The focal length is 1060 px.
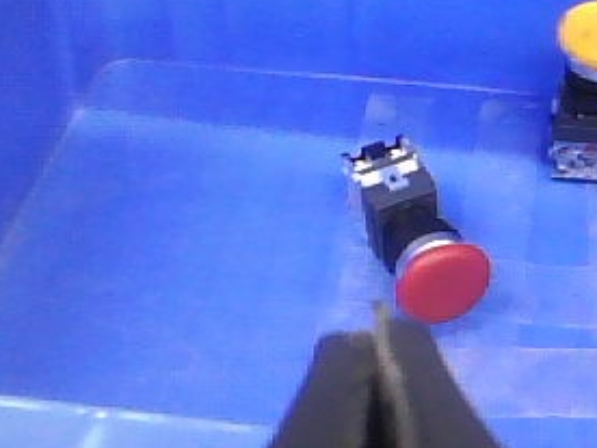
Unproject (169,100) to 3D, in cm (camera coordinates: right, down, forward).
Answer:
(-5.8, -5.6, 48.2)

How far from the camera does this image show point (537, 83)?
0.462 meters

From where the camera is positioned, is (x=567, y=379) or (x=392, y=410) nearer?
(x=392, y=410)

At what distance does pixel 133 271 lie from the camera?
41.9 cm

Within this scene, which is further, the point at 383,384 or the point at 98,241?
the point at 98,241

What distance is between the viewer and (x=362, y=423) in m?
0.094

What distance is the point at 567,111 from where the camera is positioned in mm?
412

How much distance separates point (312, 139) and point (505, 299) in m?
0.115

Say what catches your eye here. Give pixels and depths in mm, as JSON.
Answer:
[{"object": "red button", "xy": [433, 258], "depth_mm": 372}]

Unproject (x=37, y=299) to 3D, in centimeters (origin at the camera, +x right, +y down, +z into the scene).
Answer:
(-9.8, 2.8, 41.2)

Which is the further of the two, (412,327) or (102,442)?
(102,442)

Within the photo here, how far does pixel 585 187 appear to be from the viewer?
43.1 cm

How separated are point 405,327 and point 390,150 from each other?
0.981ft

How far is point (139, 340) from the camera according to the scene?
0.396 metres

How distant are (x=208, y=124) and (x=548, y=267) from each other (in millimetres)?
162

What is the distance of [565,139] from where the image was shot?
0.420m

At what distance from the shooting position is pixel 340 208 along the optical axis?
432 mm

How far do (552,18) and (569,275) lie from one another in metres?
0.112
